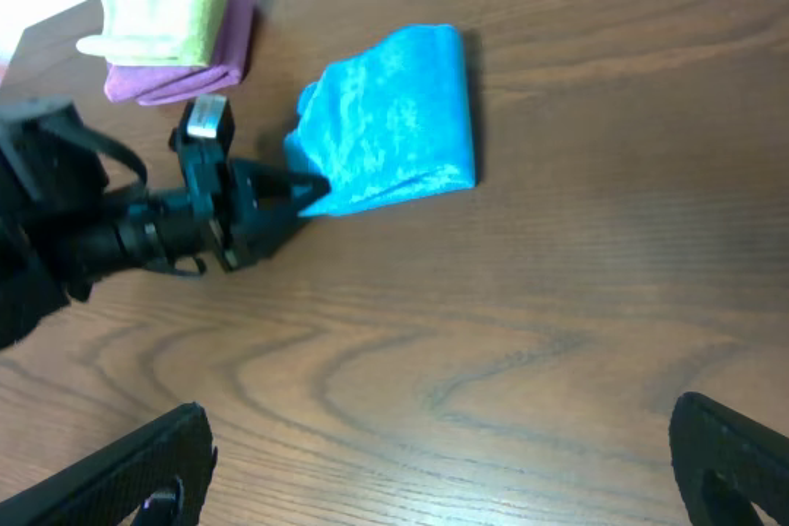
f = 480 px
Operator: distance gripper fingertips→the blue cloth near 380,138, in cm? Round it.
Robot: 30
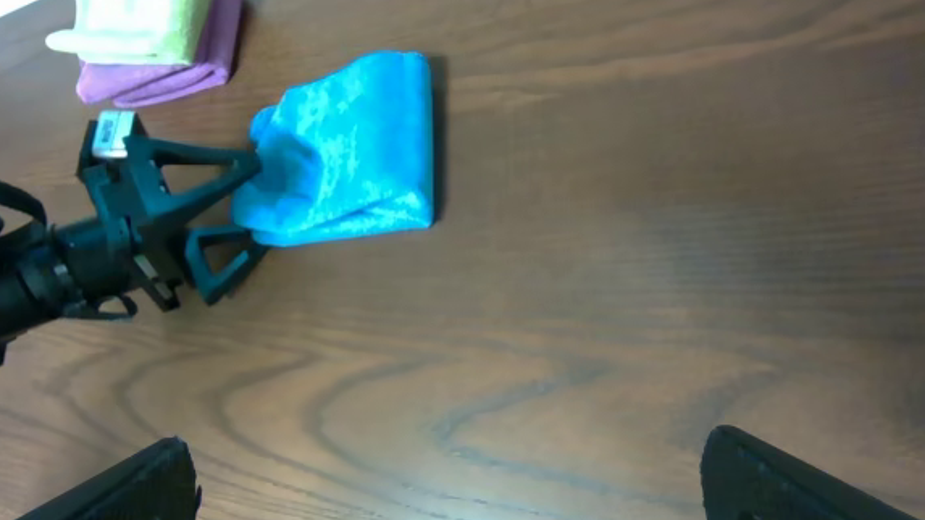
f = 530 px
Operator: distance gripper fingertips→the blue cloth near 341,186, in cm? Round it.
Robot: 29
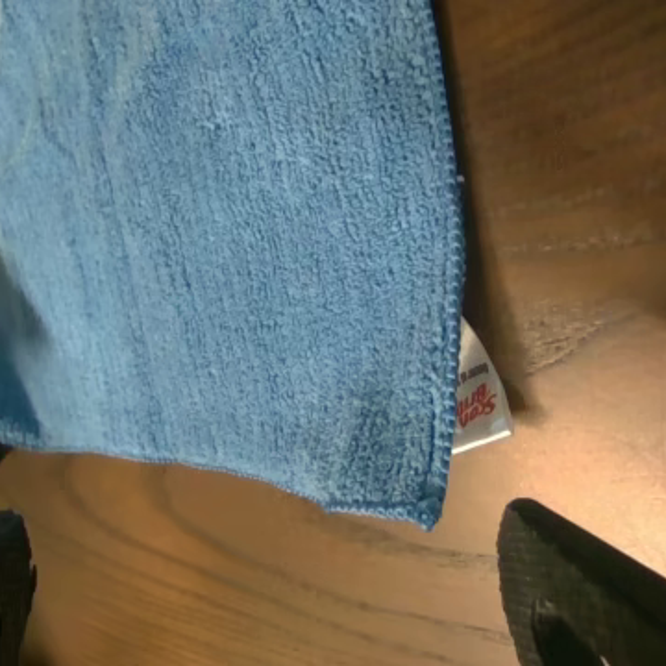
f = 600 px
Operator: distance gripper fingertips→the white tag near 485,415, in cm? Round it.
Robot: 8
